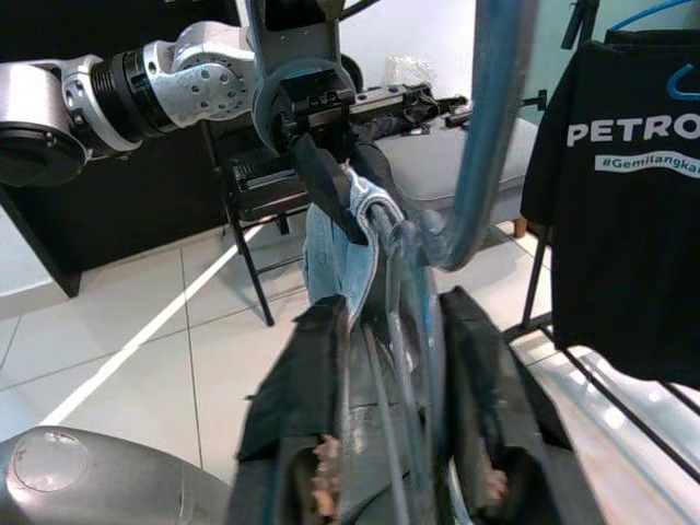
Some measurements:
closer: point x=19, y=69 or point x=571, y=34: Point x=19, y=69
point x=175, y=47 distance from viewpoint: 30 centimeters
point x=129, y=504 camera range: 35 centimeters
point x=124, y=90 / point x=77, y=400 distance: 110 centimeters
